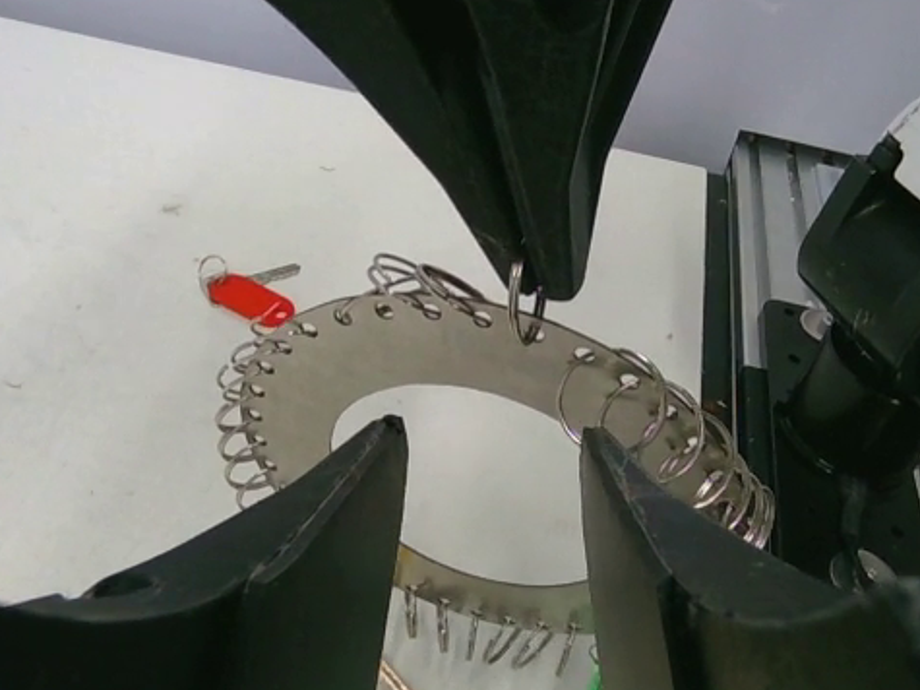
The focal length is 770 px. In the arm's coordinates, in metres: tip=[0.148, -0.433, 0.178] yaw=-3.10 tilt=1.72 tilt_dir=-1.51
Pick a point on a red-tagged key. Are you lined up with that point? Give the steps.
Red-tagged key: at (235, 293)
Where the gripper would land, going straight down: (487, 439)
Offset right in the image ~ -0.122 m
Offset up in the image ~ 0.212 m
Image right, in the arm's axes = (cos(yaw), sin(yaw)) = (cos(-3.10), sin(-3.10)) = (-0.999, -0.042)
Image up, in the arm's axes = (-sin(yaw), cos(yaw)) = (0.042, -0.999)
Move = offset right * image right + offset up * image up = -0.122 * (-0.999, -0.042) + 0.212 * (0.042, -0.999) = (0.131, -0.207) m
Goal = tip + move = (0.148, -0.433) + (0.131, -0.207) = (0.279, -0.640) m
Length of the move = sqrt(0.131**2 + (-0.207)**2) = 0.245 m
Lined up (within 0.02 m)? 0.245 >= 0.02, so no
